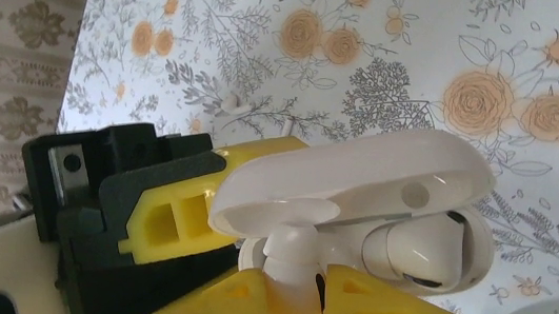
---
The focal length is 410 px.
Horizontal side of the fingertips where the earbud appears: right
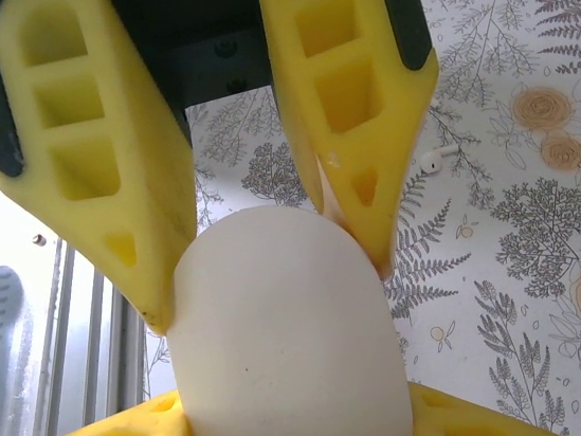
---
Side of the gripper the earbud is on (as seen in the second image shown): right
